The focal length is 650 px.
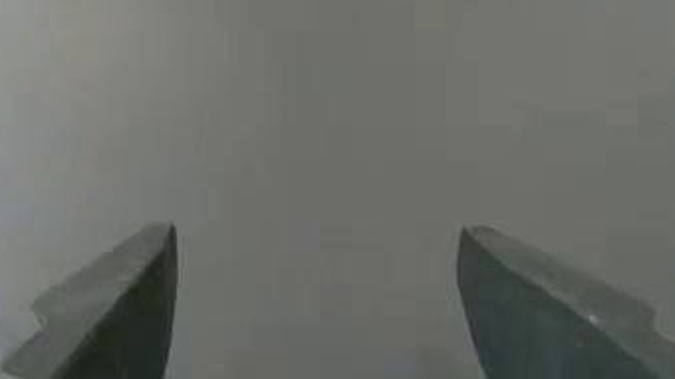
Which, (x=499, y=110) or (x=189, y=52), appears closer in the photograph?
(x=499, y=110)

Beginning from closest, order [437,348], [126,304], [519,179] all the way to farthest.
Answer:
[126,304], [437,348], [519,179]

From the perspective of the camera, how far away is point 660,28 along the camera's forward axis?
0.187 m

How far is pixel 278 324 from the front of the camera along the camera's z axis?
0.481 feet

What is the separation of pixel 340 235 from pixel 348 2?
0.287 feet

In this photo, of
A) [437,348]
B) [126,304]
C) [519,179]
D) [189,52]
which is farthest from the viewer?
[189,52]

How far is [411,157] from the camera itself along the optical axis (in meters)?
0.170

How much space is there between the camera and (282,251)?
0.157 meters

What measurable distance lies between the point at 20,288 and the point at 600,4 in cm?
18.1

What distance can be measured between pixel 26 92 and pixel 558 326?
18.2cm

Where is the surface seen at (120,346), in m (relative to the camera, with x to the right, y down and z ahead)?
(-0.026, 0.019, 0.075)

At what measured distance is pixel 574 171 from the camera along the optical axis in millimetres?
163

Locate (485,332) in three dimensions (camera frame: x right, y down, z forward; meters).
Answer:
(0.021, 0.021, 0.100)

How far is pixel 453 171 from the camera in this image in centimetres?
16.6

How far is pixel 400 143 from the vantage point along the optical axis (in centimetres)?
17.3

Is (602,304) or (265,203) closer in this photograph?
(602,304)

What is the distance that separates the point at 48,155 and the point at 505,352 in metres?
0.144

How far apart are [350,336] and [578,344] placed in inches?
2.86

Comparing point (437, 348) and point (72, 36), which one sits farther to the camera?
point (72, 36)

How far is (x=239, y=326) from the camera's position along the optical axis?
5.78 inches

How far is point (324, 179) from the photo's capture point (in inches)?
6.63

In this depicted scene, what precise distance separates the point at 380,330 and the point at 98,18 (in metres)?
0.151

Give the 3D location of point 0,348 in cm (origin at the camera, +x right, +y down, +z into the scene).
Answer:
(-3.4, 1.6, 6.2)
